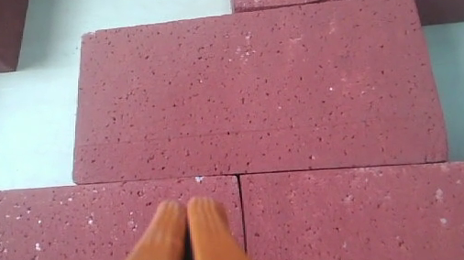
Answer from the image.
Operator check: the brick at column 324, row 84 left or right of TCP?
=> Right for the brick at column 324, row 84.
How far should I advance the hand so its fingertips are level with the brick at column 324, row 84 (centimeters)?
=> Approx. 18.0 centimeters.
